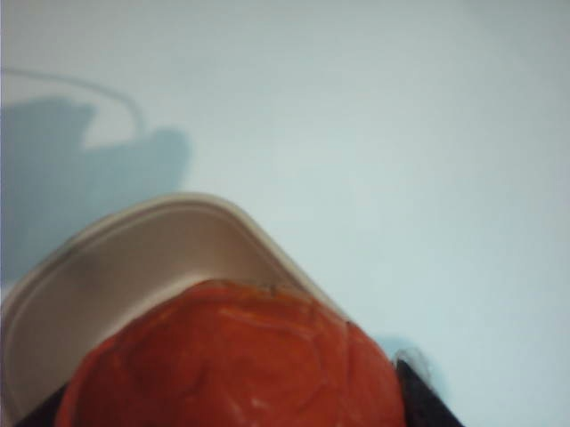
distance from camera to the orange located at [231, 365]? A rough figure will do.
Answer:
approx. 7 cm
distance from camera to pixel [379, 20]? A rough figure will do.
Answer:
approx. 36 cm
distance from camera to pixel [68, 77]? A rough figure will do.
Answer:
approx. 33 cm
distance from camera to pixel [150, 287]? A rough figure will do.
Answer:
approx. 21 cm
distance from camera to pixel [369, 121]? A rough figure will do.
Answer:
approx. 29 cm
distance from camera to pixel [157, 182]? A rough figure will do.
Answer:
approx. 26 cm
